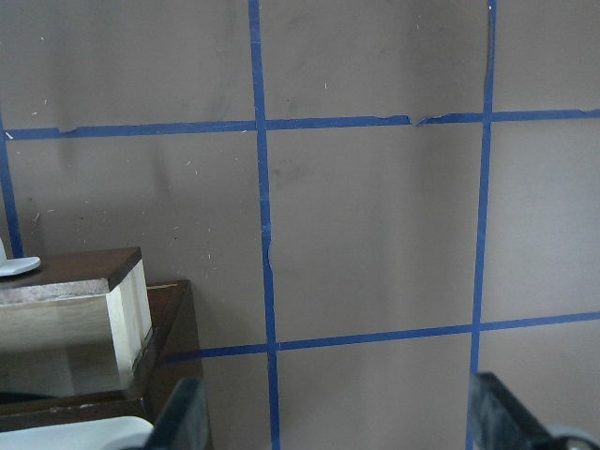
- real distance the spot at x=572, y=300 to the spot at x=430, y=37: 349 millimeters
- camera-to-spot at x=195, y=266 distance: 452 millimeters
- further back: the spot at x=570, y=430 or the spot at x=281, y=170: the spot at x=570, y=430
- closer one (the spot at x=194, y=93, the spot at x=572, y=300): the spot at x=194, y=93
- 3D dist the spot at x=194, y=93 to the spot at x=570, y=430: 614 millimeters
